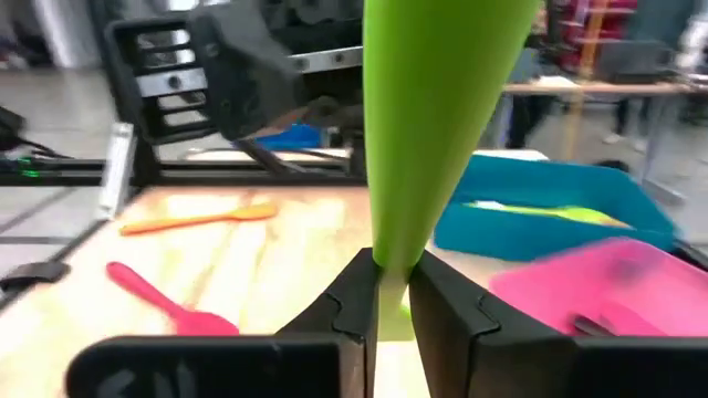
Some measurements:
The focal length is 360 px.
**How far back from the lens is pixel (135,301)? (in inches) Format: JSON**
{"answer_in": 14.1}

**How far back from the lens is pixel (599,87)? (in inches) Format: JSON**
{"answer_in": 77.5}

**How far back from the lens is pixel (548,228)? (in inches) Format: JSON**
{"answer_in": 15.2}

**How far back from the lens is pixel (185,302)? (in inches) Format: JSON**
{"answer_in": 14.1}

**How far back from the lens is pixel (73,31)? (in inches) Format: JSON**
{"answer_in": 176.6}

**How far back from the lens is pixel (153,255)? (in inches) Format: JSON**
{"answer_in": 16.8}

